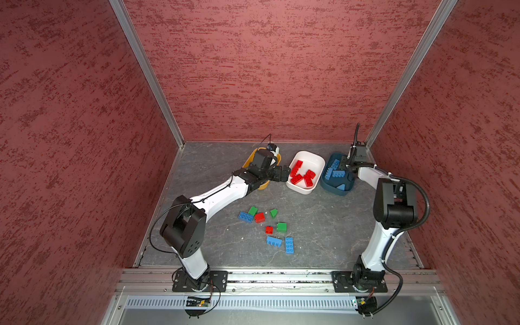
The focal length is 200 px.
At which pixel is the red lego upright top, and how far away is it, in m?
(310, 175), 1.060 m
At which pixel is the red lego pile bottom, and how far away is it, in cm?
(260, 218), 91.8 cm
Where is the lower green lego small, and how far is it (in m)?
(273, 213), 0.916 m
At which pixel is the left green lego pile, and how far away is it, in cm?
(252, 210), 92.2 cm
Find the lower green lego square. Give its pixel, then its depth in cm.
(281, 227), 87.7 cm
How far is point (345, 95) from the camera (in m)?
1.01
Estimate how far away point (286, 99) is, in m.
1.02
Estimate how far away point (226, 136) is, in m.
1.25
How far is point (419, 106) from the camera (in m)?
0.86
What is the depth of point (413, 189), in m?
0.55
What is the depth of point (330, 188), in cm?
97.3
